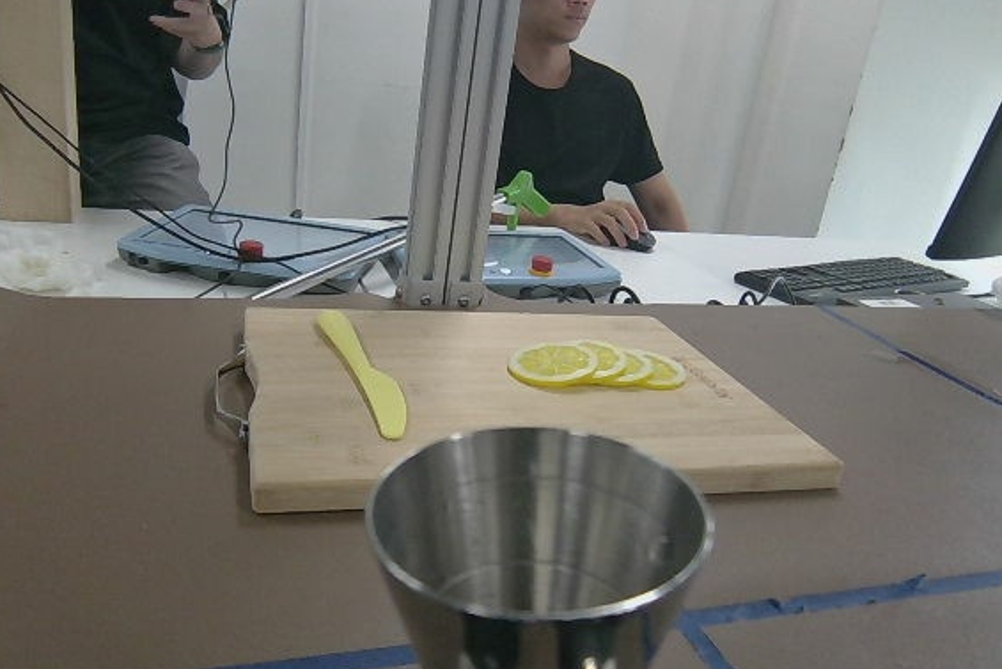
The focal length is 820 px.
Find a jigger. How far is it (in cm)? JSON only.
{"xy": [540, 549], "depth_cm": 17.0}
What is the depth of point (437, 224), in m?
0.641
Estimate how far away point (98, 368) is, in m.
0.514
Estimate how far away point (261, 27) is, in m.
2.328
